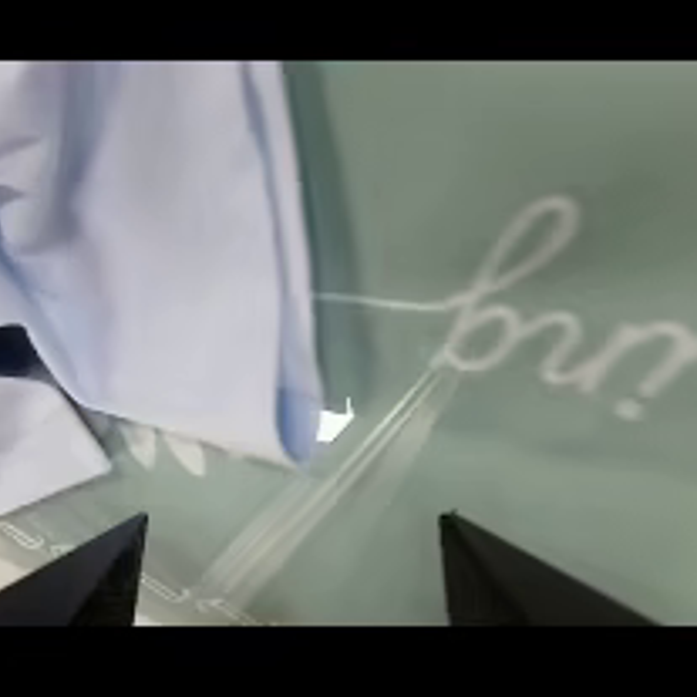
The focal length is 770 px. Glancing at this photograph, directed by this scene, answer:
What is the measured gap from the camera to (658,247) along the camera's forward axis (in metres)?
0.146

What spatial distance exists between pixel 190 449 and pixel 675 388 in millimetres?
142

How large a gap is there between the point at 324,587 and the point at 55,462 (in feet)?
0.371

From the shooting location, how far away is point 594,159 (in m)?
0.144

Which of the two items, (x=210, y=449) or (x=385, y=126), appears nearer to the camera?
(x=385, y=126)

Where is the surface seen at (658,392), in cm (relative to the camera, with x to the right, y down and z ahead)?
(6.1, 0.9, 15.9)

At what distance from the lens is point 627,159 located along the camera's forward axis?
141 mm

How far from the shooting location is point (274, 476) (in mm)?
226

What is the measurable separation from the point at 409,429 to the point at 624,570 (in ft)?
0.194

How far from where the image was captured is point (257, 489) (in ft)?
0.763

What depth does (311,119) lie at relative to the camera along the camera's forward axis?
0.543 feet

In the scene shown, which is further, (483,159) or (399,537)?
(399,537)

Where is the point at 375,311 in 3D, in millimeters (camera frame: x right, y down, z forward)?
(6, -9, 181)

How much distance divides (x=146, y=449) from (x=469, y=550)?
0.122 m

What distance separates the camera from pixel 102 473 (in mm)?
268

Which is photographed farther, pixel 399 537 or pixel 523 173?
pixel 399 537

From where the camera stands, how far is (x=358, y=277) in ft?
0.586

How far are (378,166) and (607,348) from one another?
5.9 cm

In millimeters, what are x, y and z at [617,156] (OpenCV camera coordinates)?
(47, -33, 142)

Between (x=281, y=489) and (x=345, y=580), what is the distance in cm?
3.5

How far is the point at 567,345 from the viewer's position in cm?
16.2
